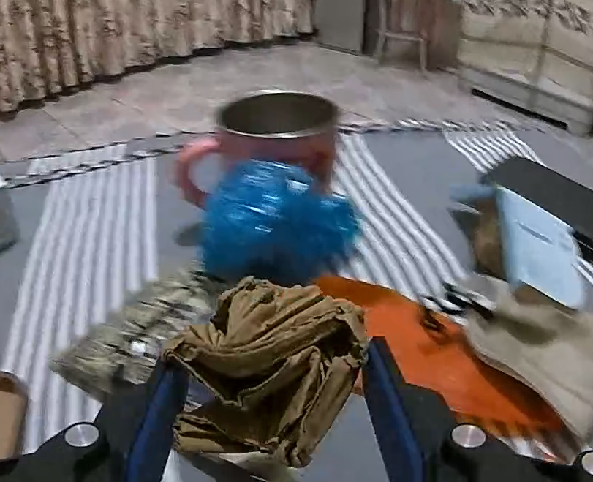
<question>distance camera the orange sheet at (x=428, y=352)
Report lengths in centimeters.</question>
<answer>21 cm</answer>
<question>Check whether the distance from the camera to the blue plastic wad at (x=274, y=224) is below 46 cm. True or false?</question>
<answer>true</answer>
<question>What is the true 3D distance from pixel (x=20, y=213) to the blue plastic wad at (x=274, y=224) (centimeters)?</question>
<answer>22 cm</answer>
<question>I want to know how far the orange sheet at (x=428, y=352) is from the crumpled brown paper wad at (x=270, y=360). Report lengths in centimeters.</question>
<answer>13 cm</answer>
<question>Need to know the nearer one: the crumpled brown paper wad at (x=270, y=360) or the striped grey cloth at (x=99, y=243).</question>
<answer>the crumpled brown paper wad</answer>
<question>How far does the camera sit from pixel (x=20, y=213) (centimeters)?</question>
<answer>30 cm</answer>
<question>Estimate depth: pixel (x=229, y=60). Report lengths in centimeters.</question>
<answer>246 cm</answer>
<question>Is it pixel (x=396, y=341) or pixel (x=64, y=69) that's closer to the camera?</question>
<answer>pixel (x=396, y=341)</answer>
